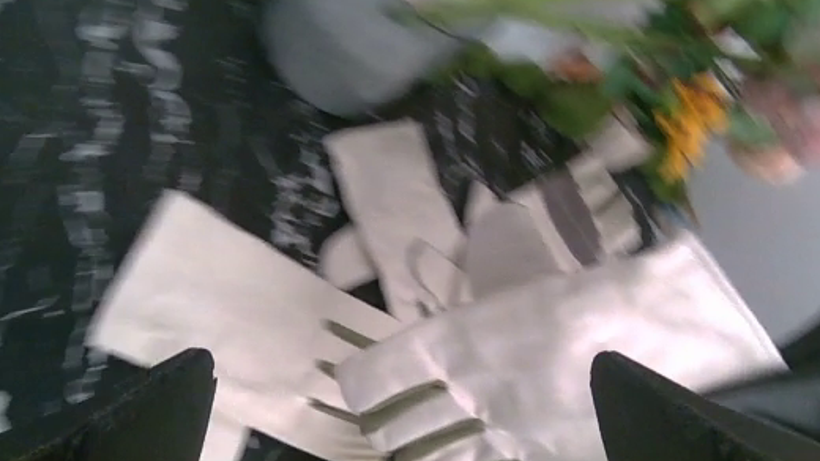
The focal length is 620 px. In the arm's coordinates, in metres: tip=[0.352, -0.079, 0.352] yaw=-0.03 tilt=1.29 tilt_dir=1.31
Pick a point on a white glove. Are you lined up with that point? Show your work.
White glove: at (477, 397)
Spot straight below the gripper: (80, 443)
Error right in the picture: about 0.131 m
Error up in the picture: about 0.018 m
Picture right, in the arm's axes = (cos(yaw), sin(yaw)) = (cos(-0.03), sin(-0.03)) = (1.000, -0.030)
Picture up, in the arm's axes = (-sin(yaw), cos(yaw)) = (0.030, 1.000)
Move = error right * picture right + error up * picture up = 0.131 * (1.000, -0.030) + 0.018 * (0.030, 1.000) = (0.132, 0.014) m
Target = tip + move = (0.352, -0.079) + (0.132, 0.014) = (0.484, -0.065) m
Length of the move = sqrt(0.132^2 + 0.014^2) = 0.133 m
Lined up (within 0.02 m)? 0.133 >= 0.02, so no
